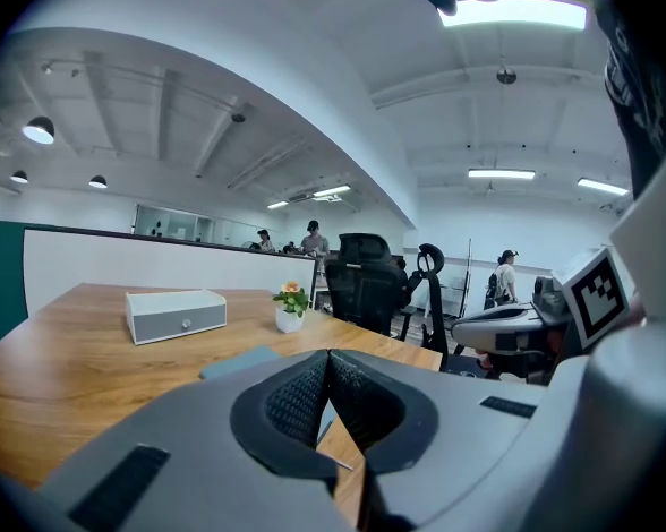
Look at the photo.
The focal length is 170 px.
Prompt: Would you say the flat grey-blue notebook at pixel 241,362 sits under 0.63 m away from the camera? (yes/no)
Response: Yes.

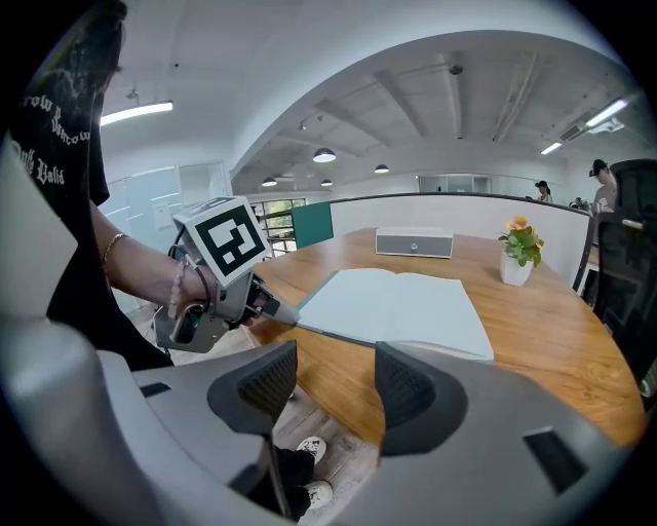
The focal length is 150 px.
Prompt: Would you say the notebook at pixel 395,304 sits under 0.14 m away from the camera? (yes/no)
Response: No.

